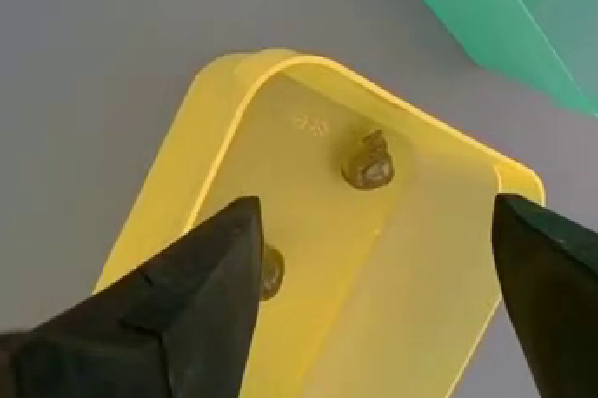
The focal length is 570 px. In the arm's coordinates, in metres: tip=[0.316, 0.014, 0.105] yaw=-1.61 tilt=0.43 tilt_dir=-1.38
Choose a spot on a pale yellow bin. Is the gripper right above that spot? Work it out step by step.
Pale yellow bin: at (372, 320)
Spot straight below the gripper: (226, 114)
Error right in the picture ≈ 0.059 m
Error up in the picture ≈ -0.094 m
Picture right, in the arm's axes = (cos(yaw), sin(yaw)) = (cos(-1.61), sin(-1.61)) = (-0.039, -0.999)
Picture up, in the arm's axes = (-sin(yaw), cos(yaw)) = (0.999, -0.039)
Move = error right · picture right + error up · picture up = 0.059 · (-0.039, -0.999) + (-0.094) · (0.999, -0.039) = (-0.096, -0.055) m
Goal = tip + move = (0.316, 0.014) + (-0.096, -0.055) = (0.220, -0.041) m
Distance to move = √((-0.096)² + (-0.055)²) = 0.111 m
Lined up (within 0.02 m)? 0.111 ≥ 0.02, so no
